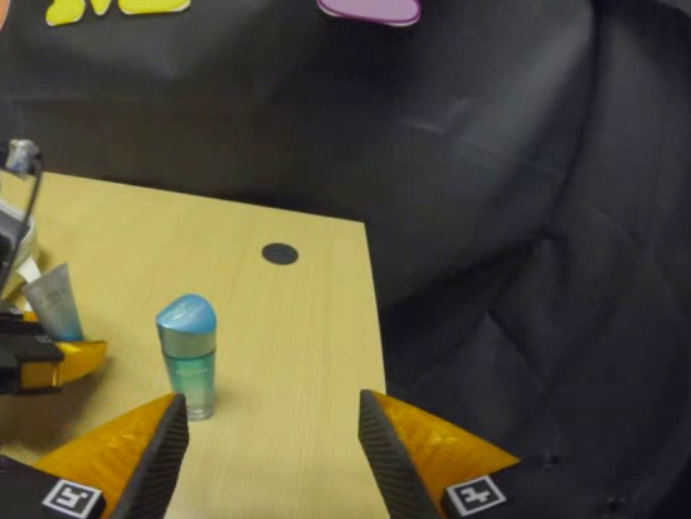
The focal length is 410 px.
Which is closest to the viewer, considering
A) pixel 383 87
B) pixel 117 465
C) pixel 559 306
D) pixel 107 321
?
pixel 117 465

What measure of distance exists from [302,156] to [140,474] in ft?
1.964

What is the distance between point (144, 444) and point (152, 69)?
642 millimetres

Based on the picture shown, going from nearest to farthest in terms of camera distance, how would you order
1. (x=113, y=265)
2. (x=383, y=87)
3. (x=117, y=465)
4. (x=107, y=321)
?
(x=117, y=465) < (x=107, y=321) < (x=113, y=265) < (x=383, y=87)

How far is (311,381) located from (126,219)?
0.423 metres

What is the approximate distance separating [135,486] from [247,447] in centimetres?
27.4

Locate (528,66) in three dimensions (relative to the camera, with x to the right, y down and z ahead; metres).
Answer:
(0.323, -0.348, 0.540)

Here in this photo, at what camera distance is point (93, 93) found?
544 millimetres

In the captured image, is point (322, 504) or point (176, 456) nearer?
point (176, 456)

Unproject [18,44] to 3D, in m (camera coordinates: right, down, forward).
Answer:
(-0.645, -0.485, 0.477)

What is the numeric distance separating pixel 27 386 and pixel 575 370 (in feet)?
2.631

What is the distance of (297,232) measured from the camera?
0.627 metres

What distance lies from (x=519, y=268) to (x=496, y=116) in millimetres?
355

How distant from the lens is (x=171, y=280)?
18.93 inches

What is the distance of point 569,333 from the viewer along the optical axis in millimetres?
663

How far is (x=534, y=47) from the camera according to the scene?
52.1 centimetres

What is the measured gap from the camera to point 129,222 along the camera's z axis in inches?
22.30

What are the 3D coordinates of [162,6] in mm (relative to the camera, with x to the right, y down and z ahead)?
(-271, -449, 453)

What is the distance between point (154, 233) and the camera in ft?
1.820

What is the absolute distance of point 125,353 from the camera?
368 mm

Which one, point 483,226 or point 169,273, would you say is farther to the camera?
point 483,226

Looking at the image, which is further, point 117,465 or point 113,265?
point 113,265

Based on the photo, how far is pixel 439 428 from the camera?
0.399 ft
